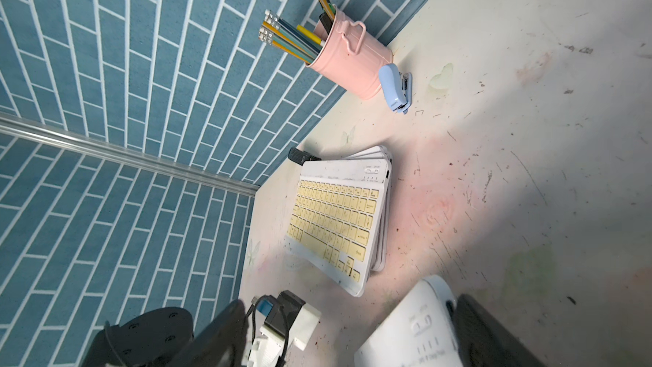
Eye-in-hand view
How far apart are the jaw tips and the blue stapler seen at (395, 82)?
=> Looks like 290 millimeters.
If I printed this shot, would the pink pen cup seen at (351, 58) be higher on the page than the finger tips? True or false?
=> True.
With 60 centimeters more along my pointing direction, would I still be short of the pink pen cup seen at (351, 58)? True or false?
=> False
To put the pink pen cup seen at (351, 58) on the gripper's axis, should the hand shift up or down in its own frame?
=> Move the gripper up.
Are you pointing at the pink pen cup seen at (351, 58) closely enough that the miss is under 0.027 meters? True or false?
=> False
